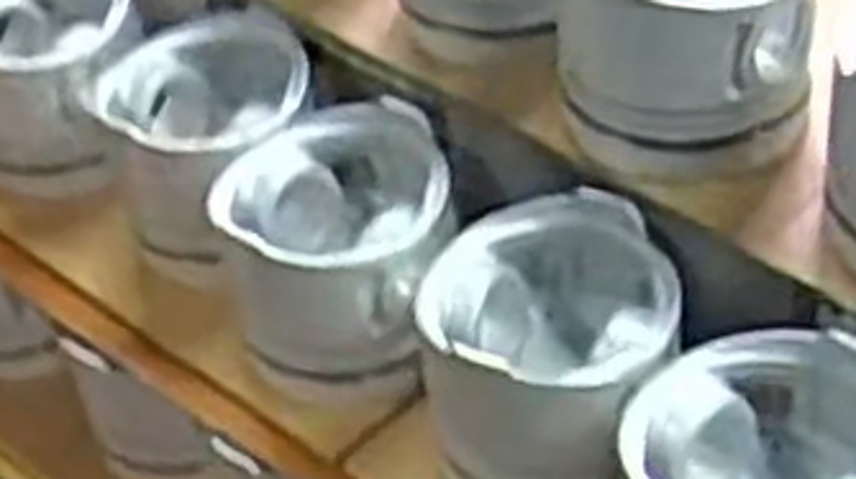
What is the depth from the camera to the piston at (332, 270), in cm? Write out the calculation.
Opposite edges: (338, 105), (338, 405)
Real size across the line of sight ≈ 13.3 cm
Size in the image = 405 - 105 = 300 px
Focal length ≈ 1700 px
Distance = focal length × real size / size in the image = 1700 × 13.3 / 300 = 75.4 cm
